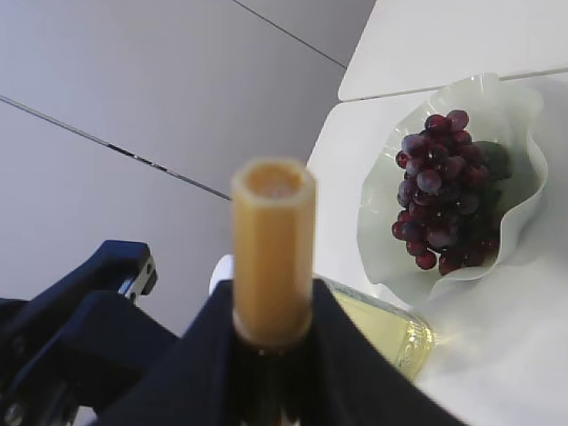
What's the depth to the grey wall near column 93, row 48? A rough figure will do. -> 102cm
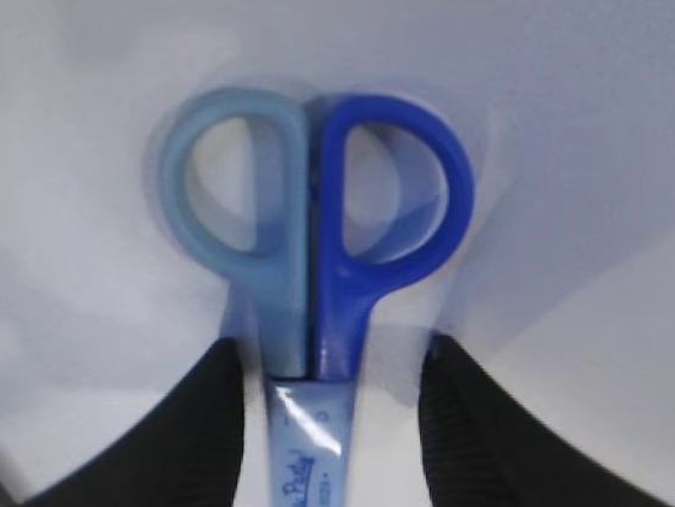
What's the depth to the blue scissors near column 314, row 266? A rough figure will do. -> 11cm
